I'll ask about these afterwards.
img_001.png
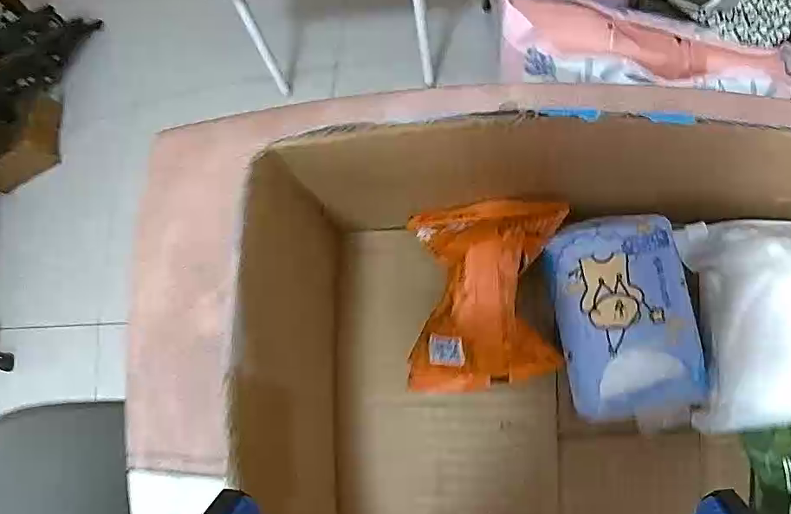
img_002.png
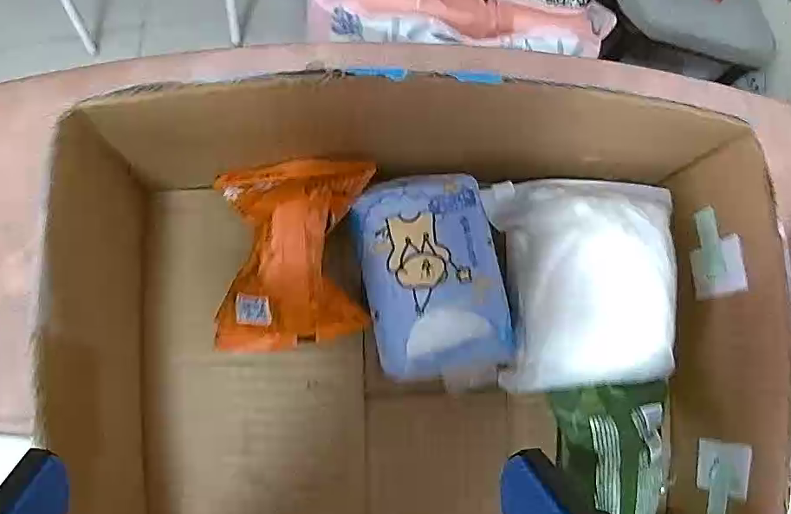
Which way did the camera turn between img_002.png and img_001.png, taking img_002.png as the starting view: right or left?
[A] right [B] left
[B]
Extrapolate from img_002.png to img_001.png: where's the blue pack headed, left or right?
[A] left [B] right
[B]
